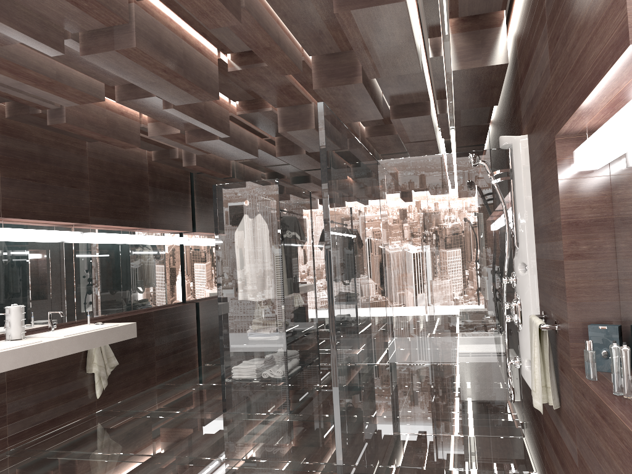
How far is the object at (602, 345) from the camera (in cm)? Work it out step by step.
Opposite edges: (605, 324), (605, 372)
True size ≈ 18.2 cm
Size in pixels = 372 - 324 = 48 px
Focal length ≈ 550 px
Depth = focal length × true size / size in pixels = 550 × 18.2 / 48 = 208.5 cm
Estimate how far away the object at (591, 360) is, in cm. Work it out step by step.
Opposite edges: (588, 339), (591, 380)
True size ≈ 14.6 cm
Size in pixels = √((591 - 588)² + (380 - 339)²) = 41 px
Depth = focal length × true size / size in pixels = 550 × 14.6 / 41 = 195.9 cm
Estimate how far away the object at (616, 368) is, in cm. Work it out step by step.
Opposite edges: (614, 342), (618, 395)
True size ≈ 17.0 cm
Size in pixels = √((618 - 614)² + (395 - 342)²) = 53 px
Depth = focal length × true size / size in pixels = 550 × 17.0 / 53 = 176.4 cm
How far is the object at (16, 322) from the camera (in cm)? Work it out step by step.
Opposite edges: (14, 304), (15, 340)
True size ≈ 26.9 cm
Size in pixels = √((15 - 14)² + (340 - 304)²) = 36 px
Depth = focal length × true size / size in pixels = 550 × 26.9 / 36 = 411.0 cm
